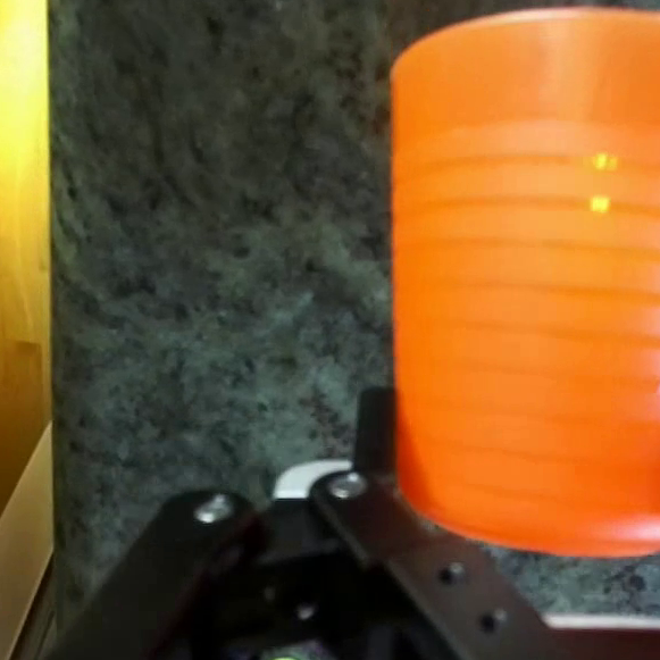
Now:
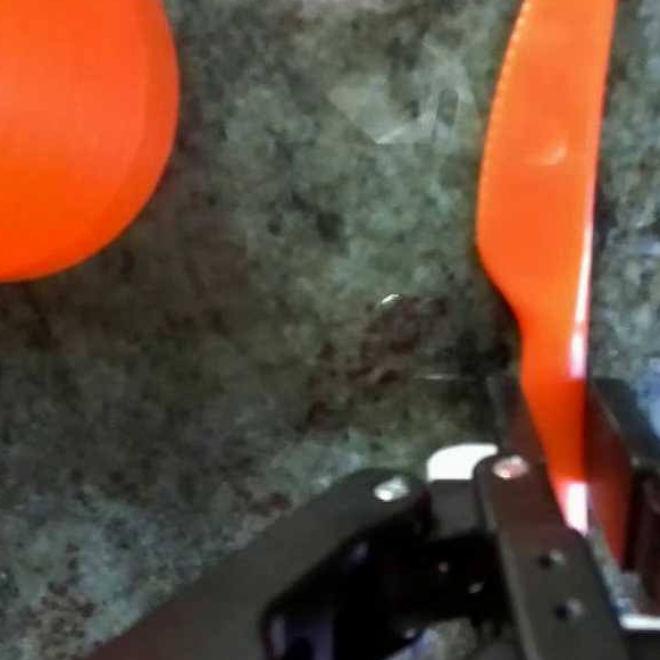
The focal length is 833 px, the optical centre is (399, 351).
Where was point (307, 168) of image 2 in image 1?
hidden
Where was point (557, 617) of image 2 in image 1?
on the gripper
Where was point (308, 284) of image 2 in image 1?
hidden
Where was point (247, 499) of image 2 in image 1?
hidden
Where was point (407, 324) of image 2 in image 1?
out of view
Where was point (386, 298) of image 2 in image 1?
out of view
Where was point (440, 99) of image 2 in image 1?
out of view
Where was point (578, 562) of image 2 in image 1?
on the gripper
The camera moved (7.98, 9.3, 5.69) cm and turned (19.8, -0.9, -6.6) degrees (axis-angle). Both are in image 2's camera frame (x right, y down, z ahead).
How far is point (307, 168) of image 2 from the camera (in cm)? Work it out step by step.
Same point in image 1: hidden, so can't triangulate
Depth by eye ~ 16.4 cm
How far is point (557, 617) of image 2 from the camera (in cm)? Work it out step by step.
Same point in image 1: it moves with the camera, so can't triangulate
Depth by eye ~ 8.8 cm
